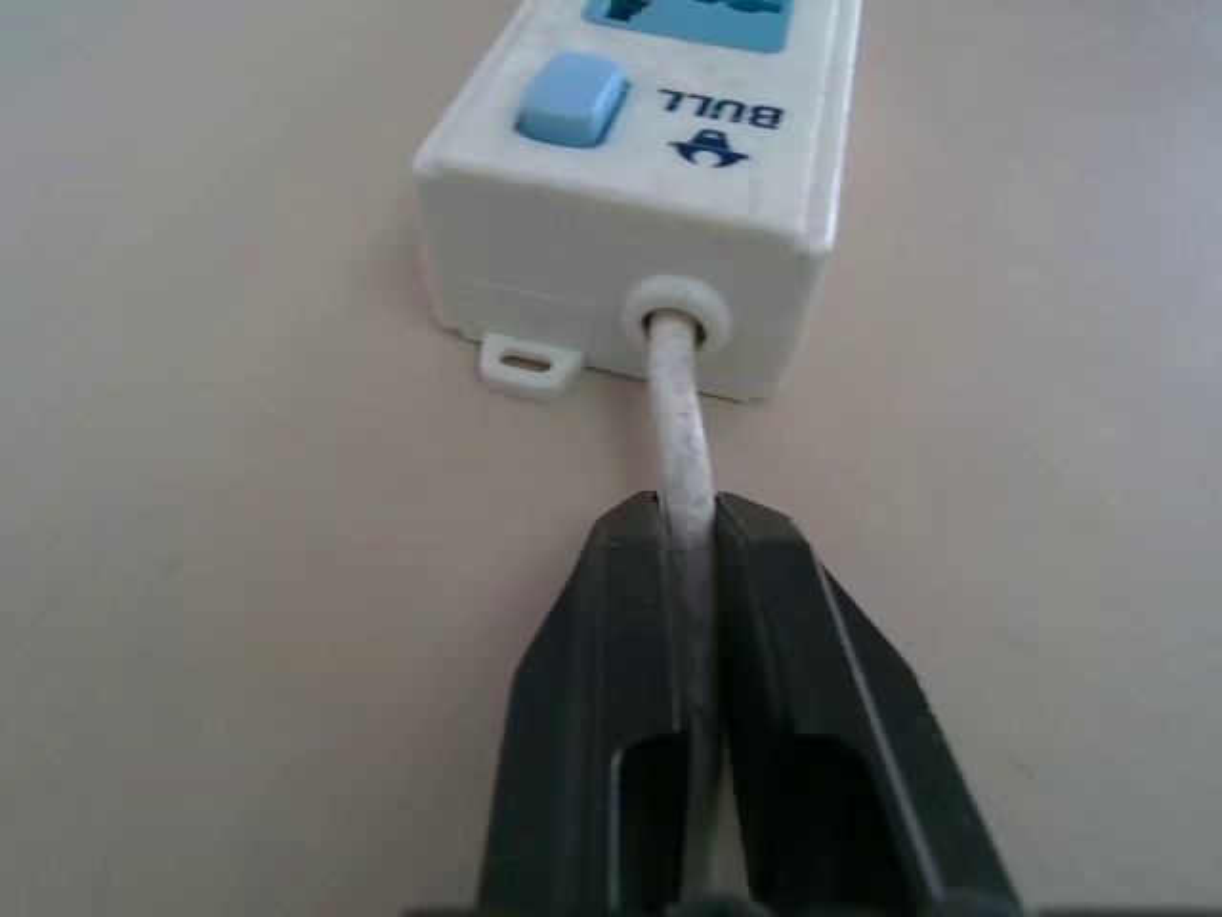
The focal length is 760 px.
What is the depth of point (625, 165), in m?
0.100
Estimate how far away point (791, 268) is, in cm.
9.8
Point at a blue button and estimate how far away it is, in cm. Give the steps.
Position in the image: (571, 98)
Edges: (528, 84), (616, 116)
Apparent size = √((616 − 528)² + (116 − 84)²) = 94 px
Real size ≈ 1.3 cm
Distance from the camera = focal length × real size / apparent size = 760 × 1.3 / 94 = 10.5 cm
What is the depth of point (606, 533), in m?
0.083
